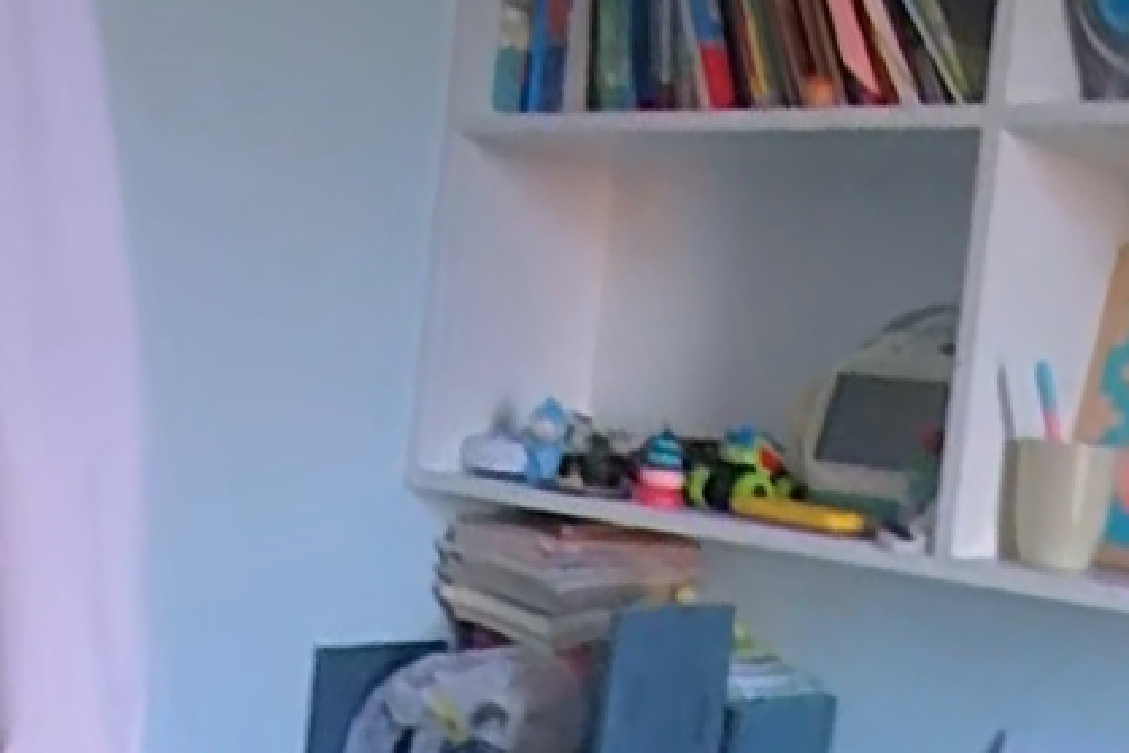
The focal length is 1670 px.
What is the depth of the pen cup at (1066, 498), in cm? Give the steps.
Edge pixels: (1057, 439), (1057, 572)
Real size: about 10.8 cm
Apparent size = 572 - 439 = 133 px
Distance = focal length * real size / apparent size = 1670 * 10.8 / 133 = 135.6 cm
